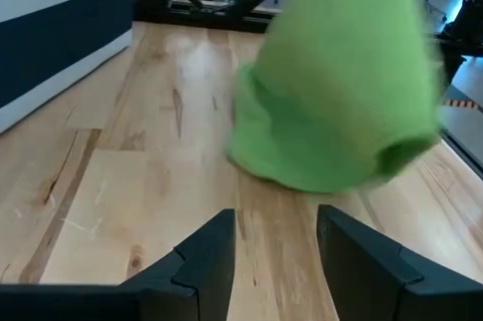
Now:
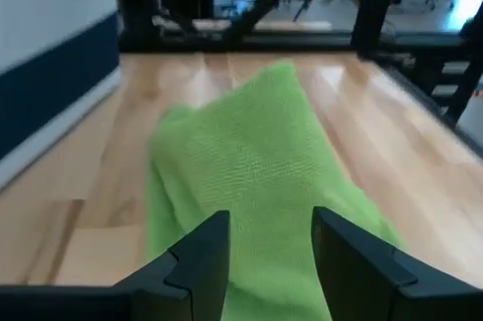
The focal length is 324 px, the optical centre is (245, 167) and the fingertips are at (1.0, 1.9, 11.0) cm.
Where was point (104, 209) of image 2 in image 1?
[118, 137]
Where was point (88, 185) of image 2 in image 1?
[104, 119]
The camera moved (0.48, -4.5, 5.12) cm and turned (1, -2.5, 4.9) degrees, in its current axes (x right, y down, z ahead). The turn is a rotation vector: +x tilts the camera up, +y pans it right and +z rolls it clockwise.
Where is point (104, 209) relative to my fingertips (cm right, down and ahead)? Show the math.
Same point in image 1: (118, 137)
Lens distortion: small
Corrected for the turn = (118, 137) rotated by (-1, 2.5, -4.9) degrees = (132, 153)
Parallax in y = 153 − 209 = -56 px
Pixels from centre = 153 − 167 = -14 px
Depth = (focal length × move down − pixels from centre × move ahead) / parallax = (324 × (-4.5) − (-14) × 5.12) / (-56) = (-1458 − (-71.68)) / (-56) = -1386.32 / (-56) = 24.8 cm
Right of the camera = (x − centre x) × depth / focal length = (104 − 245) × 24.8 / 324 = -10.8 cm
Down from the camera = (y − centre y) × depth / focal length = (209 − 167) × 24.8 / 324 = 3.2 cm
From the fingertips = (right, down, depth) − fingertips = (-10.8, 3.2, 24.8) − (1.0, 1.9, 11.0) = (-11.8, 1.3, 13.8) cm
Would closing now pinch that exact spot? no
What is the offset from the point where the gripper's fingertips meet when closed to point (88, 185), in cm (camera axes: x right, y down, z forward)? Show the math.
Same point in image 1: (104, 119)
Lens distortion: small
Corrected for the turn = (104, 119) rotated by (-1, 2.5, -4.9) degrees = (118, 137)
Parallax in y = 137 − 185 = -48 px
Pixels from centre = 137 − 167 = -30 px
Depth = (focal length × move down − pixels from centre × move ahead) / parallax = (324 × (-4.5) − (-30) × 5.12) / (-48) = (-1458 − (-153.6)) / (-48) = -1304.4 / (-48) = 27.2 cm
Right of the camera = (x − centre x) × depth / focal length = (88 − 245) × 27.2 / 324 = -13.2 cm
Down from the camera = (y − centre y) × depth / focal length = (185 − 167) × 27.2 / 324 = 1.5 cm
From the fingertips = (right, down, depth) − fingertips = (-13.2, 1.5, 27.2) − (1.0, 1.9, 11.0) = (-14.2, -0.4, 16.2) cm
Would closing now pinch that exact spot? no
